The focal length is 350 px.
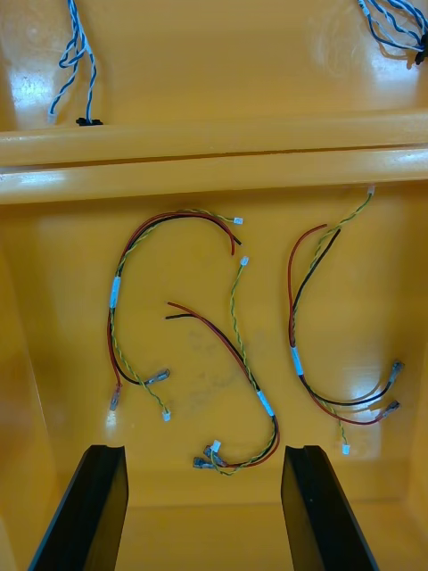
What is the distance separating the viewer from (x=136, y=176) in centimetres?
16.5

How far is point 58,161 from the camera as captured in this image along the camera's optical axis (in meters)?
0.164

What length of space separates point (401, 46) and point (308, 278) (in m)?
0.147

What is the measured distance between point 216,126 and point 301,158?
0.042 metres

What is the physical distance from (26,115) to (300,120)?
0.545ft

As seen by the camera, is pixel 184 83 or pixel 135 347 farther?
pixel 135 347

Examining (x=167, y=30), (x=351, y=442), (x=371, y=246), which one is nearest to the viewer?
(x=167, y=30)

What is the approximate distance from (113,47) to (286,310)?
0.198 m

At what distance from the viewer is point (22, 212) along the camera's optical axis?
233 millimetres

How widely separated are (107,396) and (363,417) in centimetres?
20.4

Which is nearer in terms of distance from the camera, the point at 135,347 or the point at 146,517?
the point at 135,347

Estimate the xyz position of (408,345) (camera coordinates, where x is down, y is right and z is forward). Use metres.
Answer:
(0.045, 0.151, 0.261)

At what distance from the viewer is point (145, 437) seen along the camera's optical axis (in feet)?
0.935

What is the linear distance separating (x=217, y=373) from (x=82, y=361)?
0.102 metres

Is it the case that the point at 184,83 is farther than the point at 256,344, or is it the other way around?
the point at 256,344

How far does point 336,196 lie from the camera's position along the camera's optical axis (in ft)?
0.751

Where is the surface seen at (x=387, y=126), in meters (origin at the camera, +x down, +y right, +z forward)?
(-0.072, 0.082, 0.158)

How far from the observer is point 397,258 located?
24.1cm

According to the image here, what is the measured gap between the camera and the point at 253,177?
165mm

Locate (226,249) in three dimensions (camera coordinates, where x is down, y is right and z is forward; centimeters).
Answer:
(-2.4, 1.3, 23.9)

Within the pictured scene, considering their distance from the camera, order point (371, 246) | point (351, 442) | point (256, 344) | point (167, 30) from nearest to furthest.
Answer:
point (167, 30)
point (371, 246)
point (256, 344)
point (351, 442)

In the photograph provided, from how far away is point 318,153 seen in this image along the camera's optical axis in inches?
6.36

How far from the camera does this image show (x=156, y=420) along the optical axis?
280 millimetres
